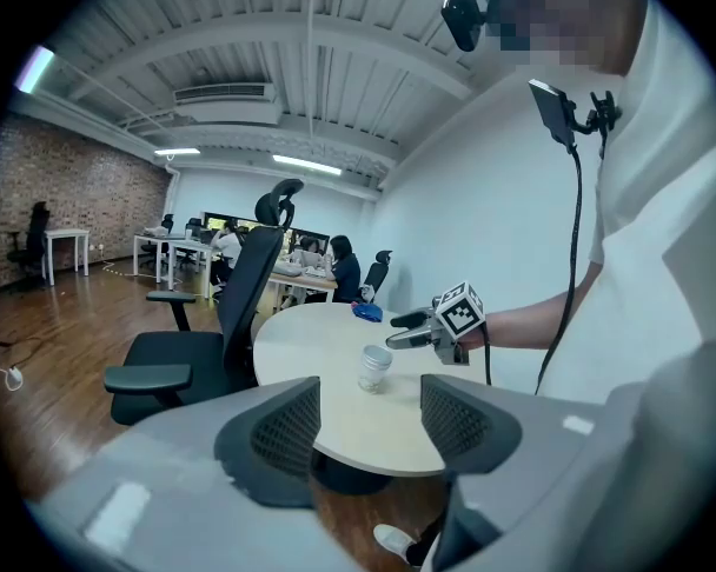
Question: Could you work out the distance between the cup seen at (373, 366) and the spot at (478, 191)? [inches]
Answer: 51.4 in.

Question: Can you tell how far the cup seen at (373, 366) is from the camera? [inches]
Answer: 15.0 in.

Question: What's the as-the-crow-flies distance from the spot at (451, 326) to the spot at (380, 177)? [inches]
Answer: 149.7 in.

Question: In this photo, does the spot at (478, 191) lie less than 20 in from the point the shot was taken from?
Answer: No.

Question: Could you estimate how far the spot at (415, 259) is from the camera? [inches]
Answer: 66.9 in.

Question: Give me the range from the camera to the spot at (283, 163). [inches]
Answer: 118.1 in.

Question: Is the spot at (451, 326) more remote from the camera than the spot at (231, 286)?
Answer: No.

